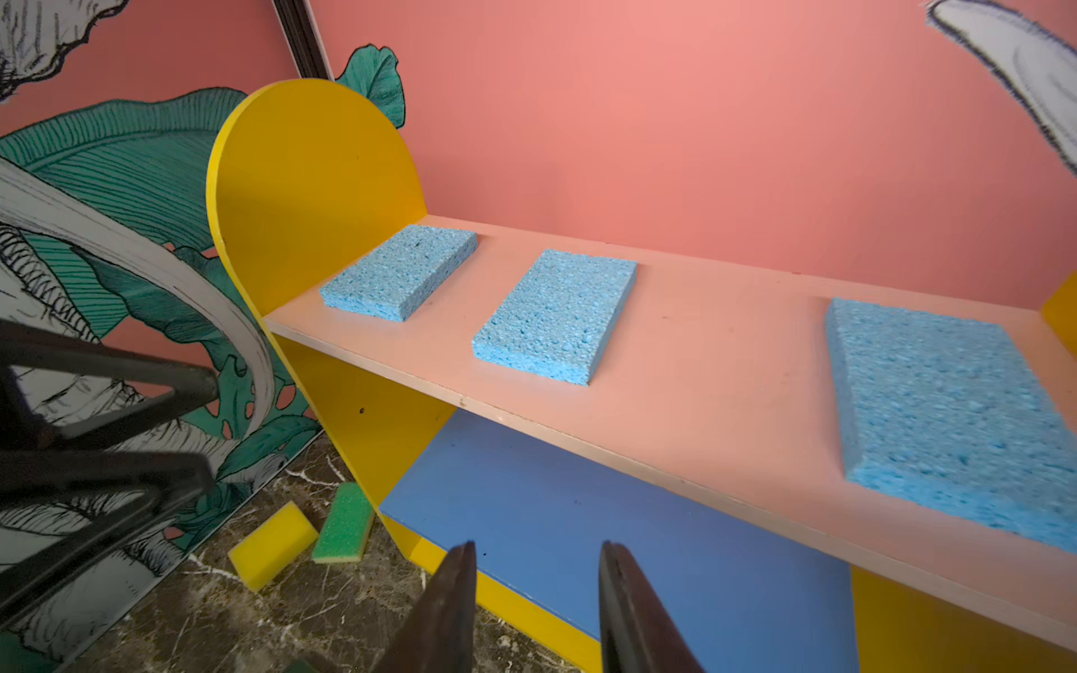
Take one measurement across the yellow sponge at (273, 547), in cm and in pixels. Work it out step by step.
Physical size ≈ 7.3 cm
Edge pixels: (257, 528), (287, 564)
Apparent size = √((287 - 257)² + (564 - 528)²) = 47 px
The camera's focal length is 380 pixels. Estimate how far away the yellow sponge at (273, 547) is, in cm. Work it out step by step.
Depth = focal length × physical size / apparent size = 380 × 7.3 / 47 = 59.0 cm
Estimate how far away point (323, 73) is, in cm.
63.1
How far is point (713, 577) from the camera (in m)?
0.375
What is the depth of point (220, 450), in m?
0.643
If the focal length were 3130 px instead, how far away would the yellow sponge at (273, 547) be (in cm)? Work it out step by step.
Depth = focal length × physical size / apparent size = 3130 × 7.3 / 47 = 486.1 cm
